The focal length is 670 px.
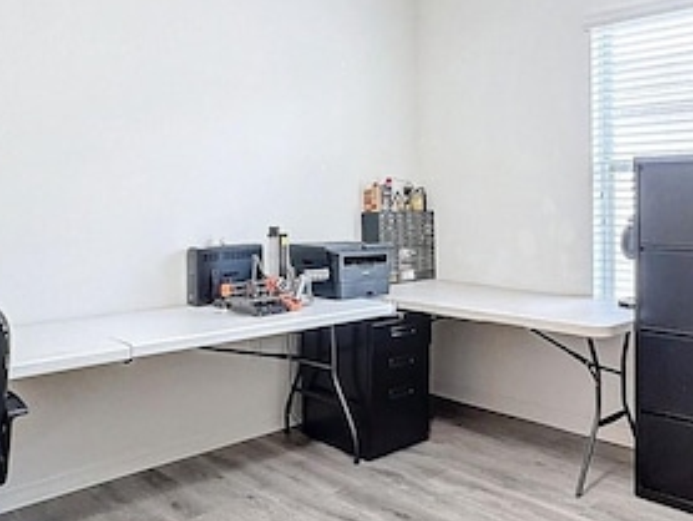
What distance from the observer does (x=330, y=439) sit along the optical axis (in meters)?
3.67

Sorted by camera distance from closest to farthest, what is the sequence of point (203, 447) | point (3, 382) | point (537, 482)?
1. point (3, 382)
2. point (537, 482)
3. point (203, 447)

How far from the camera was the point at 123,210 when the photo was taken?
132 inches

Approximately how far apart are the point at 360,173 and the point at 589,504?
227 cm

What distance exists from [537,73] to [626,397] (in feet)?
5.89

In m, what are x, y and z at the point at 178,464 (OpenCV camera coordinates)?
(-0.74, 0.94, 3.54)

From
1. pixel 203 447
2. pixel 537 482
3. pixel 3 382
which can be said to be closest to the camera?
pixel 3 382

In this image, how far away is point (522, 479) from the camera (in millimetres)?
3033

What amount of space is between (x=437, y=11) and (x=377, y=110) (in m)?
0.76

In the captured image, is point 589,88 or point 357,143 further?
point 357,143

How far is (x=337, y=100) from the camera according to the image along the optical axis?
4.00 meters

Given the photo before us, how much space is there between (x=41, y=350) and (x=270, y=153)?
5.25 ft

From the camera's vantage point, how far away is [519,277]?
3.80 m

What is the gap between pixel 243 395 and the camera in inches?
149

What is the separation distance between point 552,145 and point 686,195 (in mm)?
1166

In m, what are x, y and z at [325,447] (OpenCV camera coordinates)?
(-0.06, 0.93, 3.65)

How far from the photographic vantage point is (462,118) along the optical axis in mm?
4043

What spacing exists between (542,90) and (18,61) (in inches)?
97.0

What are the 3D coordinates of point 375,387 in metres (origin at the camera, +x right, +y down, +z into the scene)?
(0.18, 0.60, 3.39)

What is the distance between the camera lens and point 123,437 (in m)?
3.42

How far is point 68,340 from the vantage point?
2764 millimetres

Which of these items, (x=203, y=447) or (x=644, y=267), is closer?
(x=644, y=267)
